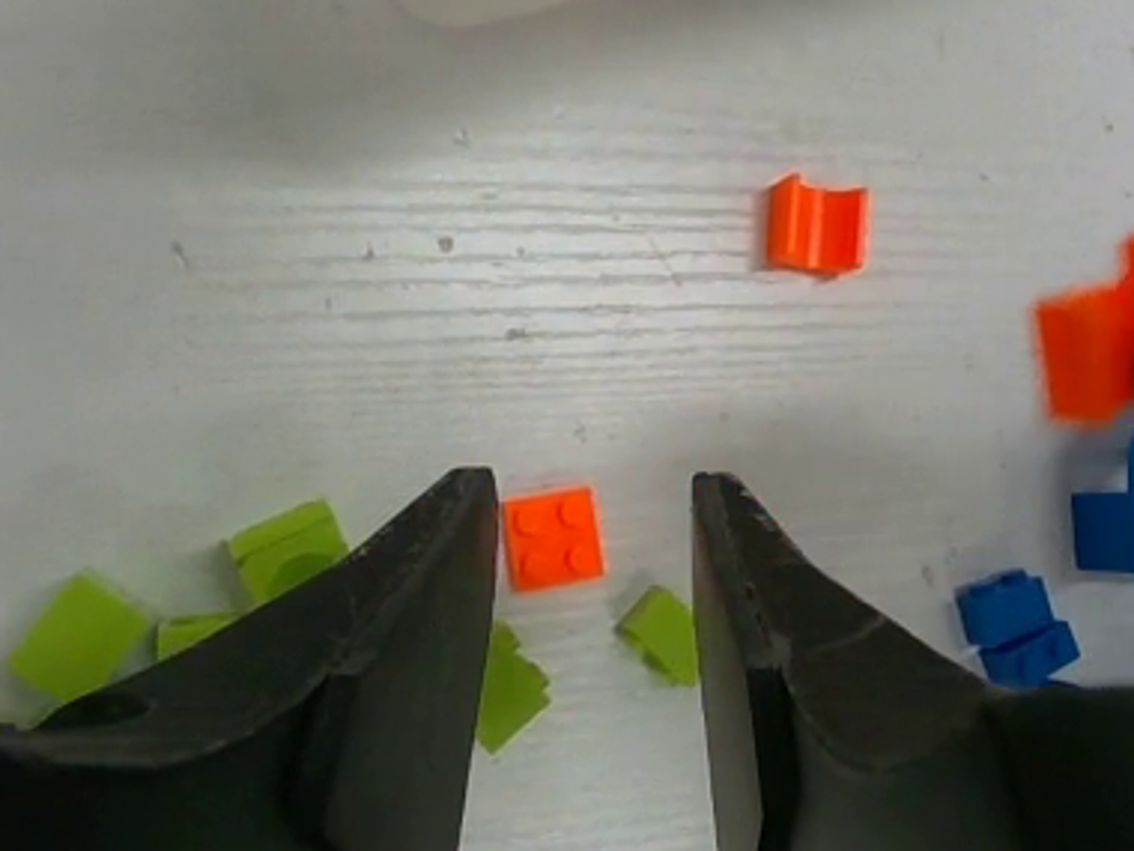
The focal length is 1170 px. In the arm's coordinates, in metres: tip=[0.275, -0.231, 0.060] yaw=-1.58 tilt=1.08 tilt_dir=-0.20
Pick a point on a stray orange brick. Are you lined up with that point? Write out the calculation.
Stray orange brick: pixel (550, 530)
Going straight down, the gripper lands at: (517, 512)
Offset right in the picture ≈ 0.006 m
Offset up in the picture ≈ -0.003 m
Picture right, in the arm's axes = (cos(yaw), sin(yaw)) = (cos(-1.58), sin(-1.58)) = (-0.009, -1.000)
Picture up, in the arm's axes = (-sin(yaw), cos(yaw)) = (1.000, -0.009)
Move = offset right · picture right + offset up · picture up = 0.006 · (-0.009, -1.000) + (-0.003) · (1.000, -0.009) = (-0.003, -0.006) m
Target = tip + move = (0.275, -0.231) + (-0.003, -0.006) = (0.272, -0.237) m
Distance to move = √((-0.003)² + (-0.006)²) = 0.007 m
Lined up (within 0.02 m)? 0.007 < 0.02, so yes
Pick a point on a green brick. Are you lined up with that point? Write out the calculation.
Green brick: pixel (88, 634)
Going straight down, the gripper lands at: (517, 512)
Offset right in the picture ≈ -0.066 m
Offset up in the picture ≈ -0.018 m
Picture right, in the arm's axes = (cos(yaw), sin(yaw)) = (cos(-1.58), sin(-1.58)) = (-0.009, -1.000)
Picture up, in the arm's axes = (-sin(yaw), cos(yaw)) = (1.000, -0.009)
Move = offset right · picture right + offset up · picture up = -0.066 · (-0.009, -1.000) + (-0.018) · (1.000, -0.009) = (-0.017, 0.066) m
Target = tip + move = (0.275, -0.231) + (-0.017, 0.066) = (0.258, -0.165) m
Distance to move = √((-0.017)² + 0.066²) = 0.068 m
Lined up (within 0.02 m)? 0.068 ≥ 0.02, so no
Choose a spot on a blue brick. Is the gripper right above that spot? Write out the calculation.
Blue brick: pixel (1001, 607)
Going straight down, the gripper lands at: (517, 512)
Offset right in the picture ≈ 0.094 m
Offset up in the picture ≈ -0.018 m
Picture right, in the arm's axes = (cos(yaw), sin(yaw)) = (cos(-1.58), sin(-1.58)) = (-0.009, -1.000)
Picture up, in the arm's axes = (-sin(yaw), cos(yaw)) = (1.000, -0.009)
Move = offset right · picture right + offset up · picture up = 0.094 · (-0.009, -1.000) + (-0.018) · (1.000, -0.009) = (-0.019, -0.094) m
Target = tip + move = (0.275, -0.231) + (-0.019, -0.094) = (0.256, -0.325) m
Distance to move = √((-0.019)² + (-0.094)²) = 0.096 m
Lined up (within 0.02 m)? 0.096 ≥ 0.02, so no
